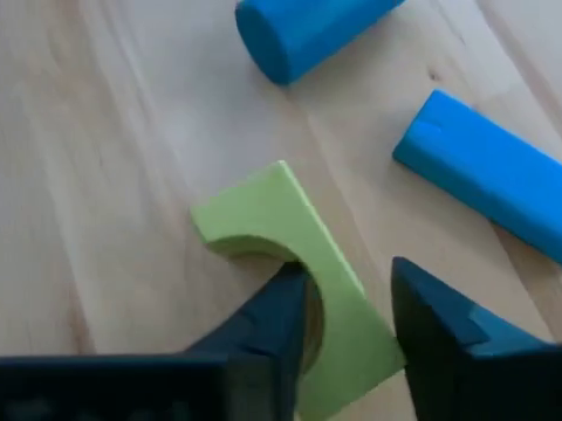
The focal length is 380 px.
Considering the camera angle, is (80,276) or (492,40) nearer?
(80,276)

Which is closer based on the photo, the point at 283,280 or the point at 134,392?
the point at 134,392

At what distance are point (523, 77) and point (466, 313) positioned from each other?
0.398ft

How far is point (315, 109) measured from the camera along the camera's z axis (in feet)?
0.46

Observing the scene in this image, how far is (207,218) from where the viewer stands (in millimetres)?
105

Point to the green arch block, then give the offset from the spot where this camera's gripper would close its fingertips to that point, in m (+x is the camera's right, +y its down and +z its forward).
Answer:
(268, 222), offset (-0.022, -0.015, -0.009)

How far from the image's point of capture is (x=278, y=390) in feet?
0.21

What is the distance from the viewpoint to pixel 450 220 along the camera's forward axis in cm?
12.9

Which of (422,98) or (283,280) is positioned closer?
(283,280)

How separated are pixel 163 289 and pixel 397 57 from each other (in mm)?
122

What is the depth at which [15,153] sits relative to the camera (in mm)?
138

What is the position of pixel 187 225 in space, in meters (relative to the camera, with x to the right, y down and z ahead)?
(-0.031, 0.005, 0.131)

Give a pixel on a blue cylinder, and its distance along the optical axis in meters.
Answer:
(309, 28), 0.123 meters

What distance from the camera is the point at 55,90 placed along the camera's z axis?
145 mm

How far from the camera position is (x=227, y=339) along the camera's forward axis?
0.06 meters

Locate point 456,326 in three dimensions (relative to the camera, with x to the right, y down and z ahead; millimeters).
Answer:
(31, 21, 64)

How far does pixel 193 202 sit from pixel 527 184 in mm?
111

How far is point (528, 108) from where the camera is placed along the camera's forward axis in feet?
0.46

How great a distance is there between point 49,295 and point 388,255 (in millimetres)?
110

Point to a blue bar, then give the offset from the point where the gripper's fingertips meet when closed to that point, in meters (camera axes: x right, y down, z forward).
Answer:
(515, 176), offset (0.057, -0.030, 0.009)
